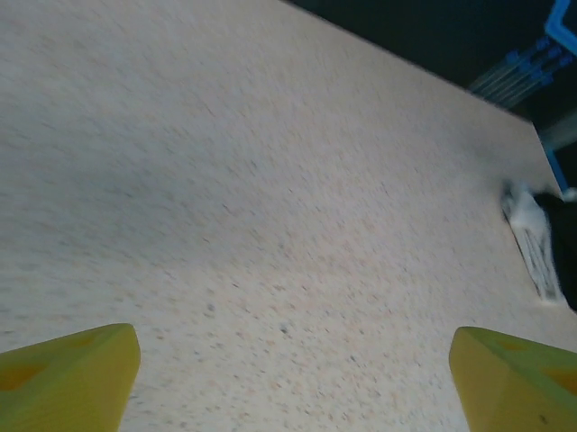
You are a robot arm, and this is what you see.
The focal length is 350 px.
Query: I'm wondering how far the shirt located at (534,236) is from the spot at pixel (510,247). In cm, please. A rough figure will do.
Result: ~4 centimetres
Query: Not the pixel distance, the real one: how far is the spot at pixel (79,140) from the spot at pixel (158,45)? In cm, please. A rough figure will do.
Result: ~13 centimetres
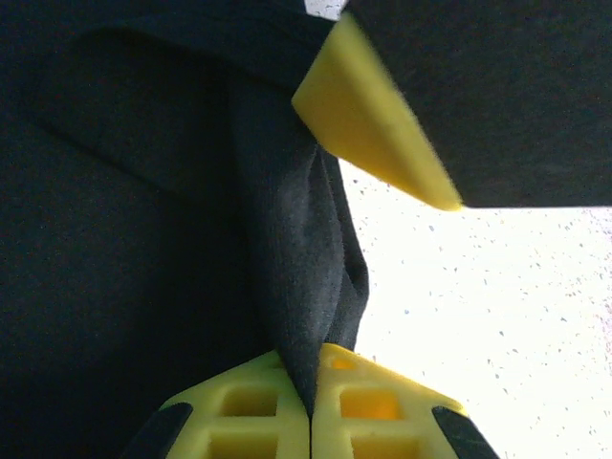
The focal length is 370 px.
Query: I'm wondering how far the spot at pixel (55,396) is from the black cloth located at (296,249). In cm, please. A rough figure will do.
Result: ~6 centimetres
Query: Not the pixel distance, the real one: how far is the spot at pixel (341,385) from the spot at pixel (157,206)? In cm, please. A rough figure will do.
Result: ~7 centimetres
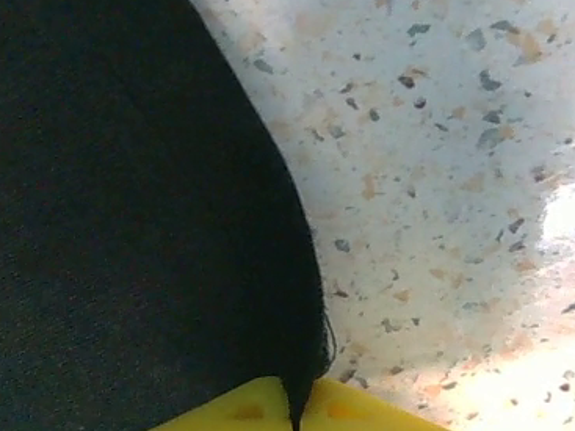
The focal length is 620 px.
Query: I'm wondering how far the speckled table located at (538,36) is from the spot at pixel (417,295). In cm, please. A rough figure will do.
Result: ~4 centimetres
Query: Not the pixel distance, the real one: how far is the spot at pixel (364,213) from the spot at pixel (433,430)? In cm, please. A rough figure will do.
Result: ~3 centimetres
